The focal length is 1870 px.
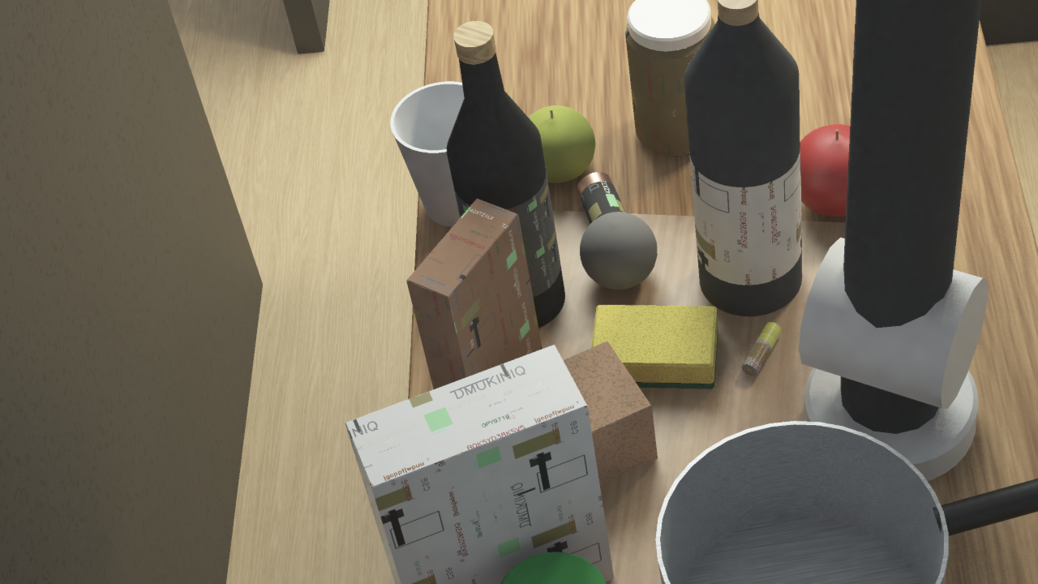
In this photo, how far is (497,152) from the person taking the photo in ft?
4.762

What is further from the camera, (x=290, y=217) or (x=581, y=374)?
(x=290, y=217)

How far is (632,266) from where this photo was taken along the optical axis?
1572 millimetres

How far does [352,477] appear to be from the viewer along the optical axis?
230.0cm

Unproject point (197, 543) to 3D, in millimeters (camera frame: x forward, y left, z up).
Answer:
(2108, 363, -283)

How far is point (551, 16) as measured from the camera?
6.139ft

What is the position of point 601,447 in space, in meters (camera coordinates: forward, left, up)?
(1.447, -0.064, -0.120)

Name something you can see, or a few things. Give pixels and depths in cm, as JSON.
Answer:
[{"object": "ball", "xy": [618, 251], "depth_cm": 156.8}, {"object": "box", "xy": [475, 297], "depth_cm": 142.6}]

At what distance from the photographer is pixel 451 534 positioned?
1308mm

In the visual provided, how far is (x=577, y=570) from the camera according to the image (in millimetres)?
1316

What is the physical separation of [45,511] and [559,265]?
49.9cm

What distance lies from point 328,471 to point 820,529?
1003mm

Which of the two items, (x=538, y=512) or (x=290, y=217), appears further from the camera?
(x=290, y=217)

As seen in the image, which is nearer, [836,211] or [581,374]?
[581,374]

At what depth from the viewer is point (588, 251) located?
1581 millimetres

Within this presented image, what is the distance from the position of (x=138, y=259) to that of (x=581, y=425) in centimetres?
83.4

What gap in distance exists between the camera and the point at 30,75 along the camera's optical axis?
1.686m

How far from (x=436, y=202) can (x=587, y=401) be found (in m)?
0.299
